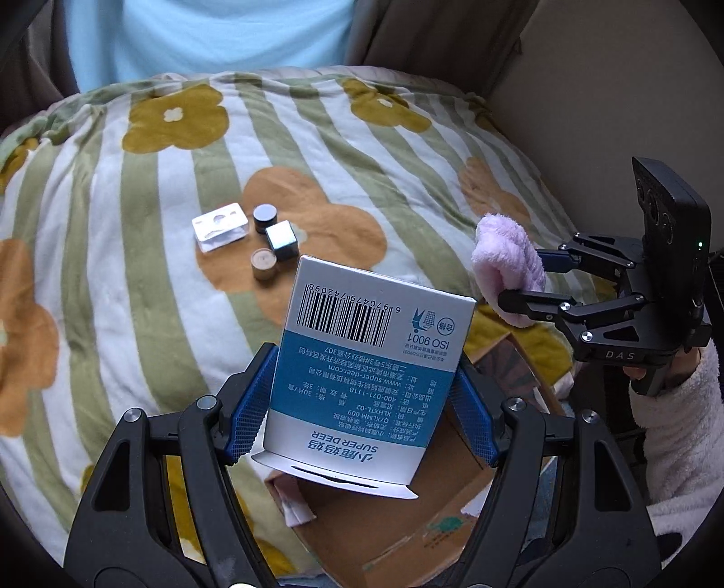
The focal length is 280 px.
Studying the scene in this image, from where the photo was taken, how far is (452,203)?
54.6 centimetres

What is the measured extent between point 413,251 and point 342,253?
4.34 inches

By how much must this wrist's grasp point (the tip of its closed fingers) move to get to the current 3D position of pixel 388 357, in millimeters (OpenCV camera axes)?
(9, -7, -37)

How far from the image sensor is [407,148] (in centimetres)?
60.0

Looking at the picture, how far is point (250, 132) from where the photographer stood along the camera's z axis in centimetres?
46.9

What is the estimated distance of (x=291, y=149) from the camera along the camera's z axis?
48.3 centimetres

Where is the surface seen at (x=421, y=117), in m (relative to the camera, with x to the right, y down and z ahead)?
(0.166, -0.450, 0.692)

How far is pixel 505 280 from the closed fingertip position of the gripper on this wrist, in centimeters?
10.5

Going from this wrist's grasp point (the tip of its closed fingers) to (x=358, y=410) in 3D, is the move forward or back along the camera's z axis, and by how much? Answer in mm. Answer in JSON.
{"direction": "back", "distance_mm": 37}

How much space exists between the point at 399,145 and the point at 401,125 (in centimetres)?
9.8

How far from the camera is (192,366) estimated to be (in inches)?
10.22

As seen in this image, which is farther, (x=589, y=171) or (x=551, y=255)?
(x=589, y=171)

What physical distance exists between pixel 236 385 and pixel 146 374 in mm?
263

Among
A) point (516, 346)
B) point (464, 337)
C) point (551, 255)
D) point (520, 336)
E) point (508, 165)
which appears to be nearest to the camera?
point (464, 337)

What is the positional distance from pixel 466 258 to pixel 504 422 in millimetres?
409

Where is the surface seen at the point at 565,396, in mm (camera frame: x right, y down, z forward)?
(390, 233, 395)

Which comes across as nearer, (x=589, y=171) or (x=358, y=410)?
(x=358, y=410)

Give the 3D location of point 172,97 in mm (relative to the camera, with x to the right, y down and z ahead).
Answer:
(-439, -410, 429)

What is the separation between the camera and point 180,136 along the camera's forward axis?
408 mm

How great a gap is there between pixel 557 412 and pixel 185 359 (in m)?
0.45

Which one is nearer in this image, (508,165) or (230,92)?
(230,92)

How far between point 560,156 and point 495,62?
54.6cm

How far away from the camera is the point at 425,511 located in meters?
0.25

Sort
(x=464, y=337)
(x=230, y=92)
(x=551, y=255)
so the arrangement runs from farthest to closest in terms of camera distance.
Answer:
(x=230, y=92) → (x=551, y=255) → (x=464, y=337)

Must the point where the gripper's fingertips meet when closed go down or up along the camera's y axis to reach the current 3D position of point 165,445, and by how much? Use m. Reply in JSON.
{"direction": "down", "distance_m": 0.017}

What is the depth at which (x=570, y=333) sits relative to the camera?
0.13 metres

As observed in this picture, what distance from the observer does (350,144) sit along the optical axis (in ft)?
1.84
